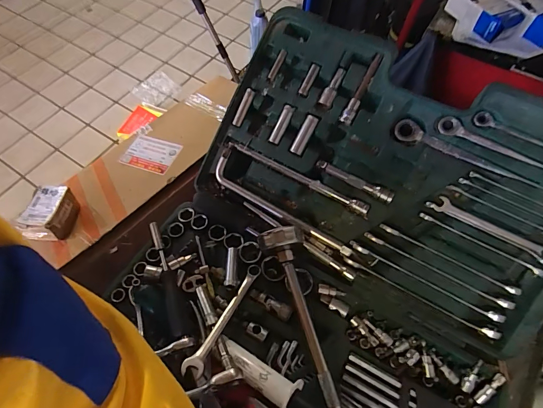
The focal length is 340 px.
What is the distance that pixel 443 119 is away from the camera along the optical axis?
1.670ft

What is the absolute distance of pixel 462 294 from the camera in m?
0.519

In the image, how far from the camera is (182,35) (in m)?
2.279

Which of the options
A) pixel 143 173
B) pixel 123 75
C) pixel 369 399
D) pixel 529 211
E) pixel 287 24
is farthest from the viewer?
pixel 123 75

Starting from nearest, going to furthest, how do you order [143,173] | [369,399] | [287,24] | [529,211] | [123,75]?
1. [369,399]
2. [529,211]
3. [287,24]
4. [143,173]
5. [123,75]

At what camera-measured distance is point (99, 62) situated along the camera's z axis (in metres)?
2.173

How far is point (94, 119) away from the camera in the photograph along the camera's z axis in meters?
1.882

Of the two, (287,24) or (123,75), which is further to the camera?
(123,75)

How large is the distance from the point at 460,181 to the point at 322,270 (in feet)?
0.780

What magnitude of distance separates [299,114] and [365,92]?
0.344ft

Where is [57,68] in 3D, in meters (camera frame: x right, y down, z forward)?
(-1.430, -0.902, 2.173)

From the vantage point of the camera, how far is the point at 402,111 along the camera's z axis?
1.732 ft

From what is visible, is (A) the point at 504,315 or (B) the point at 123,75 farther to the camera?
(B) the point at 123,75

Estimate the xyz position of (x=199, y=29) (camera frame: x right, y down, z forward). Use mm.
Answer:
(-503, -1201, 2321)

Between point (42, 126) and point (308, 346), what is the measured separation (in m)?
2.080

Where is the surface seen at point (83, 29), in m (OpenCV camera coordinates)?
(-1.346, -1.243, 2.346)

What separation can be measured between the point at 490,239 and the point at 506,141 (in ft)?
0.452

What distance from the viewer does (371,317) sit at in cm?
51.1

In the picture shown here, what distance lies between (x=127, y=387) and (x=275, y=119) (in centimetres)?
46.4

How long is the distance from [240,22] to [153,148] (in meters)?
1.730

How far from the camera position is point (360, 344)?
0.498 meters

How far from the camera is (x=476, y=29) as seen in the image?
40.08 inches

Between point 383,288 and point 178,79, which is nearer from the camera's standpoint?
point 383,288
